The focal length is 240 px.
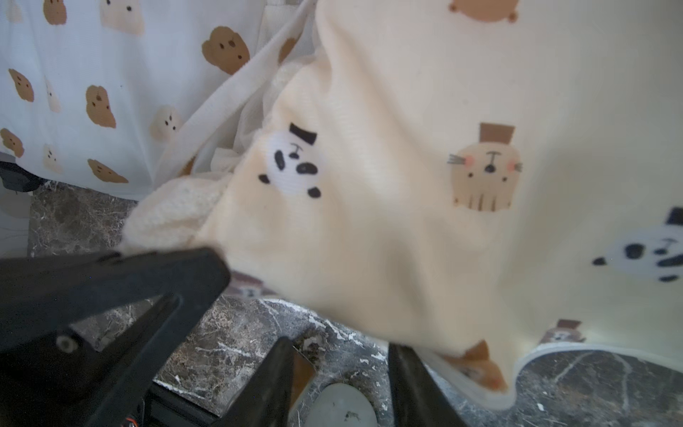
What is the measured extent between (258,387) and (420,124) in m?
0.096

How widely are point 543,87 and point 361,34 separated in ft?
0.238

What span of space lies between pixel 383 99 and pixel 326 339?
22.7 centimetres

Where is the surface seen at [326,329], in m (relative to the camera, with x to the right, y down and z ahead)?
(-0.013, 0.112, 0.244)

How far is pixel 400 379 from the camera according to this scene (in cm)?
7.9

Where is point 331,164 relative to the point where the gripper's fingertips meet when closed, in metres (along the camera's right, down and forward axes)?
(-0.004, -0.067, -0.007)

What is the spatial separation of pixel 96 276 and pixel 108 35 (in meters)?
0.223

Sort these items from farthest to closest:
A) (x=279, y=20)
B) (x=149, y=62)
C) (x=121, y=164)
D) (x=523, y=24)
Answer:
(x=121, y=164) > (x=279, y=20) > (x=149, y=62) > (x=523, y=24)

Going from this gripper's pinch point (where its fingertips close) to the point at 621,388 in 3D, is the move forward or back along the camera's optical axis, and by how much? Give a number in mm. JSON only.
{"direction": "forward", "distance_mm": 78}

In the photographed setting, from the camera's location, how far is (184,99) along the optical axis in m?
0.193

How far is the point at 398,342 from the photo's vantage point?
81mm

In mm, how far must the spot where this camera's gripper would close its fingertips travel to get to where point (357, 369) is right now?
168

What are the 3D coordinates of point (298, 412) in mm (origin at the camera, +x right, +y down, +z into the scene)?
(-43, 198, 253)

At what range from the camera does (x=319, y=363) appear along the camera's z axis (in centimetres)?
24.7

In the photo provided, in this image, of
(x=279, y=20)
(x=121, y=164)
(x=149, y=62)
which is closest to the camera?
(x=149, y=62)

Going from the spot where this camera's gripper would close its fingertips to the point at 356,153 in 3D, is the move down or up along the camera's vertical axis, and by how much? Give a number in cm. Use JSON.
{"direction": "up", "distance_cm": 7.0}

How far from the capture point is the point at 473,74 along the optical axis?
0.092m

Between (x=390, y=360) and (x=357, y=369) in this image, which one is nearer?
(x=390, y=360)

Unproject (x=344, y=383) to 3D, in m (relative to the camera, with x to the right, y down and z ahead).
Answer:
(0.005, 0.159, 0.238)

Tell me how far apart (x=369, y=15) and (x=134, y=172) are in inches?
10.85

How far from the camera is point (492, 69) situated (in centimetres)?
9.1

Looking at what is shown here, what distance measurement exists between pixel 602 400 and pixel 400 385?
21.5 cm

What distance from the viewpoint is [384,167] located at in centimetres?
8.5

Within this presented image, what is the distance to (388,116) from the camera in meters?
0.086

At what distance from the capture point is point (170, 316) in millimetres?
77

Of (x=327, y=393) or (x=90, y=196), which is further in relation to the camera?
(x=90, y=196)

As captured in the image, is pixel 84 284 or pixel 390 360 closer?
pixel 84 284
